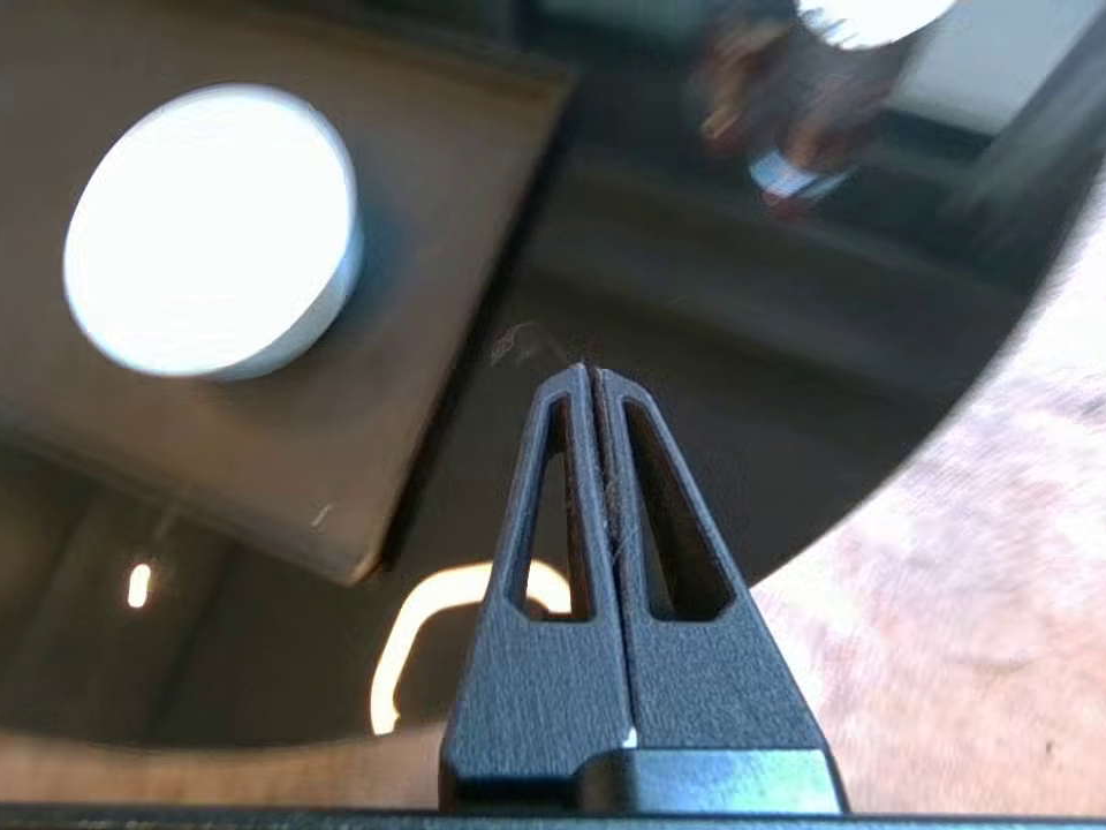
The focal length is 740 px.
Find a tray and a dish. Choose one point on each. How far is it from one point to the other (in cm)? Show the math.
Tray: at (439, 229), depth ≈ 35.0 cm
Dish: at (213, 229), depth ≈ 34.5 cm
Offset across the image ≈ 10.5 cm
Depth offset = 35.0 − 34.5 = 0.5 cm
Total distance = √(offset across the image² + depth offset²) = √(10.5² + 0.5²) = 10.5 cm
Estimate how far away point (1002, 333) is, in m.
0.307
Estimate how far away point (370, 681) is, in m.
0.304
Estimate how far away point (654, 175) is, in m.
0.348
